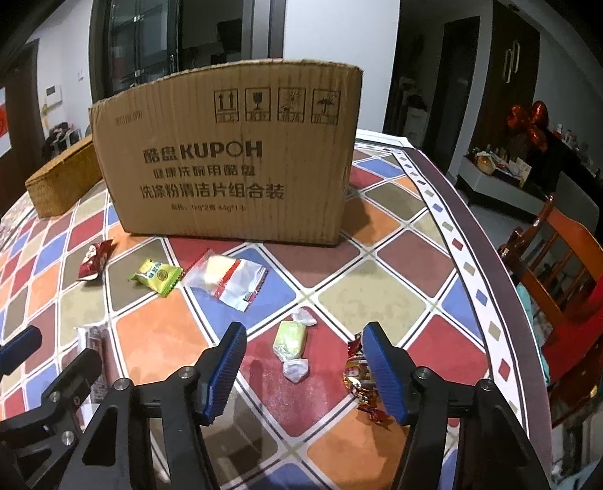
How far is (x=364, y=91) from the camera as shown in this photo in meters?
1.08

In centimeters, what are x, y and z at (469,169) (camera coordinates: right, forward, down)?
(155.9, 174.1, -74.1)

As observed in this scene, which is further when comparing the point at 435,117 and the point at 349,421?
the point at 435,117

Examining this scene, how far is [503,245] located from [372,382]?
0.45 m

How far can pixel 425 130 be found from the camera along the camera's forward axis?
2.80m

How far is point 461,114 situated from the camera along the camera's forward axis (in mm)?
1879

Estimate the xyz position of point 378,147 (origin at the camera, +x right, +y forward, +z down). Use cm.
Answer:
(16.3, 45.9, -20.9)

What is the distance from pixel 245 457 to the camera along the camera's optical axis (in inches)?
3.43

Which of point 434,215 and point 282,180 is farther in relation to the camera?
point 434,215

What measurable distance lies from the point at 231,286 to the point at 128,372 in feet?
0.34

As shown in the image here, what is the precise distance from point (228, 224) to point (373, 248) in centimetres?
13.4

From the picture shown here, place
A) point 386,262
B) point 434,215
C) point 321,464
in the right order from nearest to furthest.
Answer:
point 321,464 → point 386,262 → point 434,215

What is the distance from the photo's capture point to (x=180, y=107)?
12.9cm

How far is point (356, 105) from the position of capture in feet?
0.42

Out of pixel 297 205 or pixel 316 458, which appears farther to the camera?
pixel 297 205

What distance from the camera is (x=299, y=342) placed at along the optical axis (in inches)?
5.33

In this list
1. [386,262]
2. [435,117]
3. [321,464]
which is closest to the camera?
[321,464]

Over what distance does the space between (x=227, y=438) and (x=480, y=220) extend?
90.24 inches

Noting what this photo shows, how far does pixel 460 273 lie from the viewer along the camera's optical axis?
19.6 centimetres

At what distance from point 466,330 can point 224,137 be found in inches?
9.20

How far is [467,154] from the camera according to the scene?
1785 mm

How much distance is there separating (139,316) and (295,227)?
0.15 m

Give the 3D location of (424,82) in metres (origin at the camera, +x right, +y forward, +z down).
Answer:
(1.779, 2.538, -2.444)
